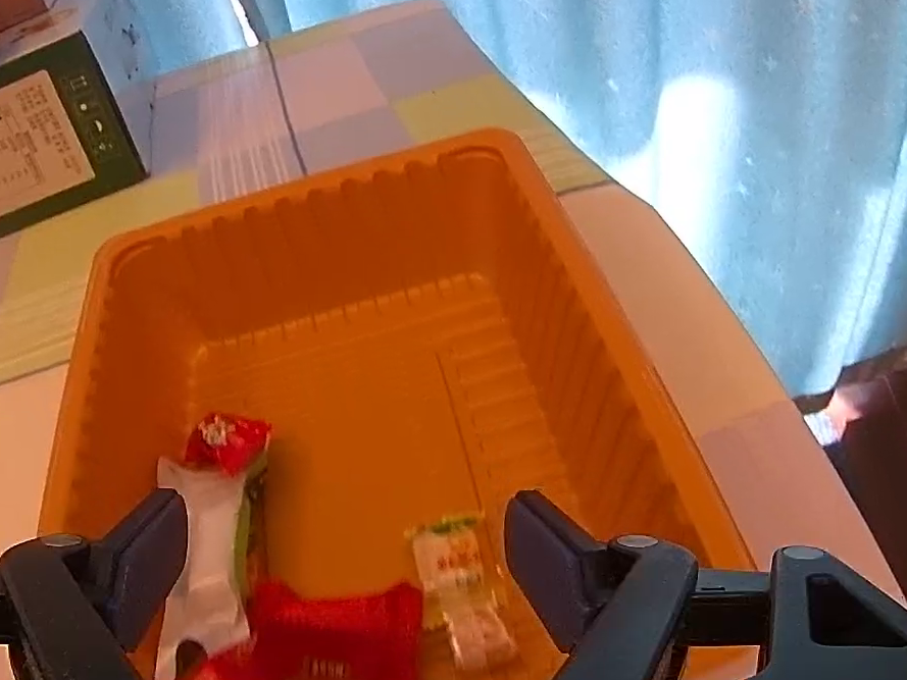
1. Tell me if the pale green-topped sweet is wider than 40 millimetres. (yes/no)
No
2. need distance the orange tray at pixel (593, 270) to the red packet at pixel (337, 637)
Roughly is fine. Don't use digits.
One hundred fifty-seven millimetres
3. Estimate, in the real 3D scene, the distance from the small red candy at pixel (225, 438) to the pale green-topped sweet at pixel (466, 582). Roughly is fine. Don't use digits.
One hundred twenty-two millimetres
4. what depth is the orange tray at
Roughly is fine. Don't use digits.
Two hundred seventy millimetres
